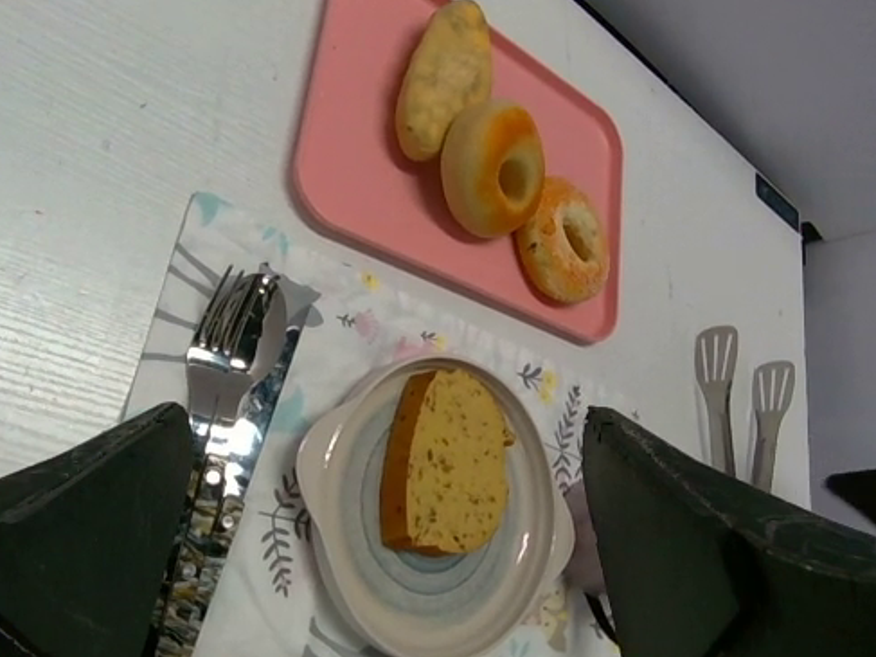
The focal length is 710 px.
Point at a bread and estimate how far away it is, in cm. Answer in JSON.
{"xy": [445, 490], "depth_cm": 41.8}
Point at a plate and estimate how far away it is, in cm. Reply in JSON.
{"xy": [429, 611], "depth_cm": 42.3}
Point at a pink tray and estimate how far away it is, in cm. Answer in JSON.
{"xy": [373, 197], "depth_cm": 46.3}
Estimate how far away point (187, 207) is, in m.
0.385
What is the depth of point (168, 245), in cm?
37.5
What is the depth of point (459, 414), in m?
0.434
